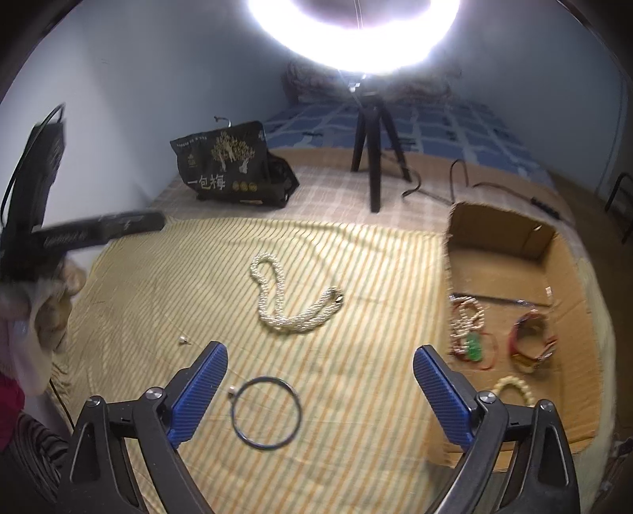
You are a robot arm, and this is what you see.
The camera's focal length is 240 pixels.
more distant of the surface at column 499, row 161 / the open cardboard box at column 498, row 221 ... The surface at column 499, row 161
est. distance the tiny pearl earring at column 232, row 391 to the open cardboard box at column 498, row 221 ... 0.35 m
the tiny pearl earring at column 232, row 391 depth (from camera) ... 0.21 m
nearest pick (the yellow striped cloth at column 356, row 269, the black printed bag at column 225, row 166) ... The yellow striped cloth
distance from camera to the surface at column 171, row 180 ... 0.56 m
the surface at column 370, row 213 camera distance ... 0.34 m
